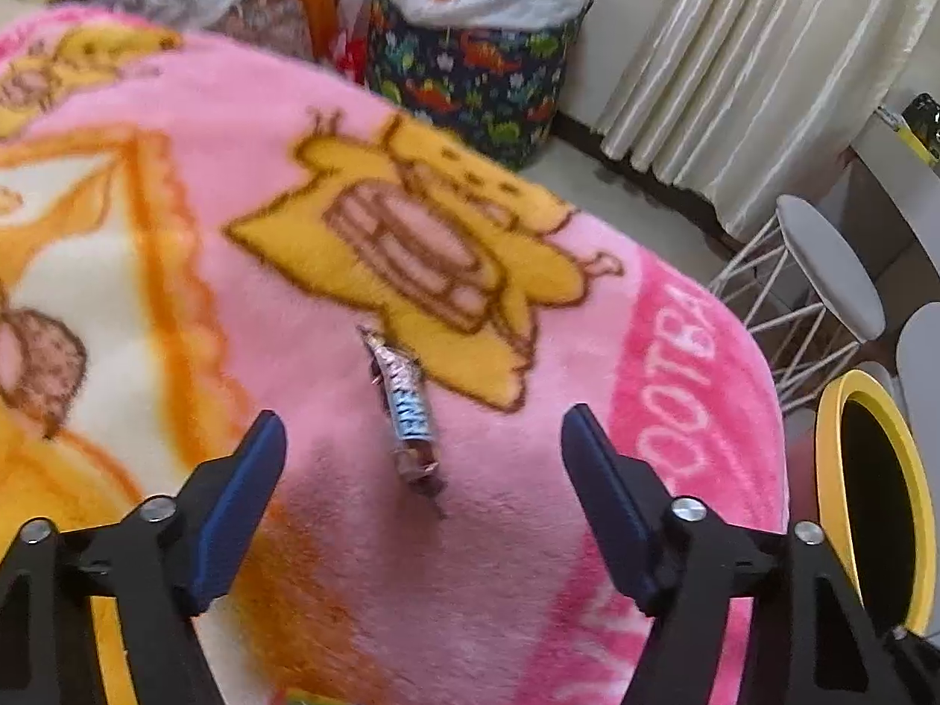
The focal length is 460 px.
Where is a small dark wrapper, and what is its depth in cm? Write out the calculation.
Location: (395, 370)
Edges: (389, 345), (428, 497)
Size in pixels = √((428 − 389)² + (497 − 345)²) = 157 px
Physical size ≈ 6.0 cm
Distance = focal length × physical size ÷ size in pixels = 460 × 6.0 ÷ 157 = 17.6 cm
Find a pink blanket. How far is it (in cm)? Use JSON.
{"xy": [109, 242], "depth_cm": 17.9}
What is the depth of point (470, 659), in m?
0.127
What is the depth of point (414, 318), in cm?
20.9
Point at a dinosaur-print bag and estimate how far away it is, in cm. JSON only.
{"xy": [490, 87], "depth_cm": 94.8}
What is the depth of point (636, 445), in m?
0.200
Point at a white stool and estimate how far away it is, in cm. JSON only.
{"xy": [797, 235], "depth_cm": 61.5}
